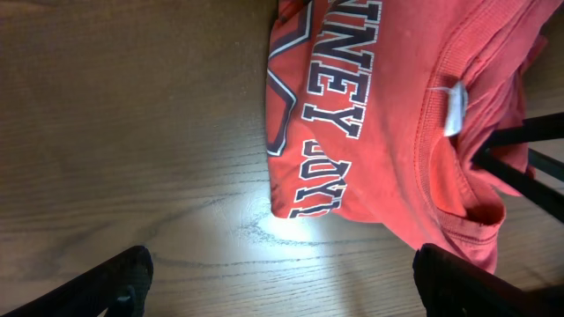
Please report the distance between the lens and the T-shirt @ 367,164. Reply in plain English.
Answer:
Approximately 19.8cm.
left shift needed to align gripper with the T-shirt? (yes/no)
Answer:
no
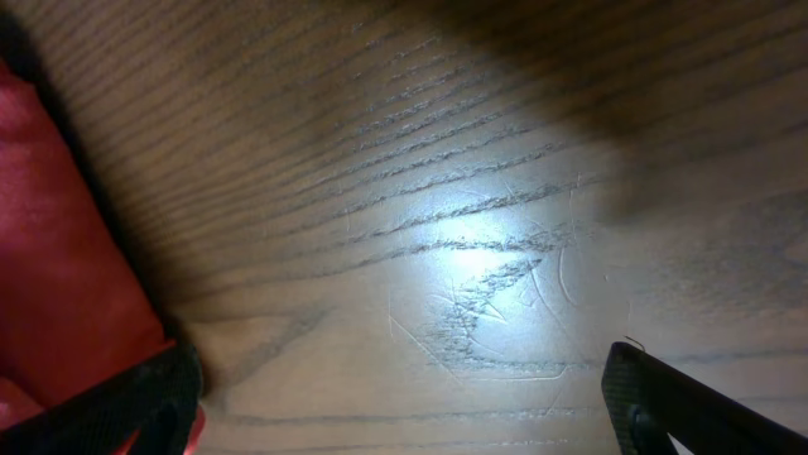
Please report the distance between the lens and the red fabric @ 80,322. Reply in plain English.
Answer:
Approximately 15.5cm.
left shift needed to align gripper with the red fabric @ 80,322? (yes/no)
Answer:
yes
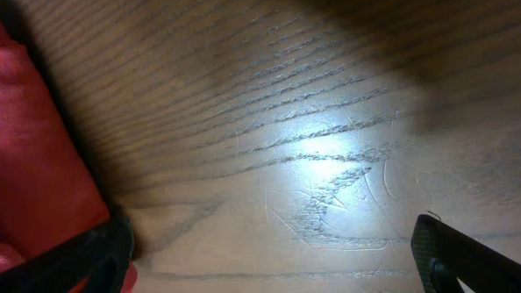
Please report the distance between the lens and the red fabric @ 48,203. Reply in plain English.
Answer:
Approximately 15.3cm.
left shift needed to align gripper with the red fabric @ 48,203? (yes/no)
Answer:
yes
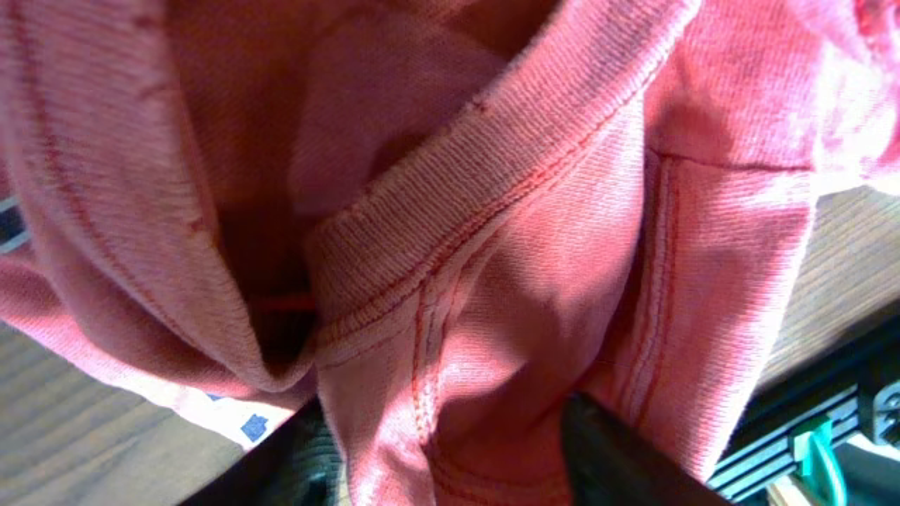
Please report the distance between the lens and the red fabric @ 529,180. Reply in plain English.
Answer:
Approximately 7.0cm.
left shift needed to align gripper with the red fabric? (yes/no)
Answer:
no
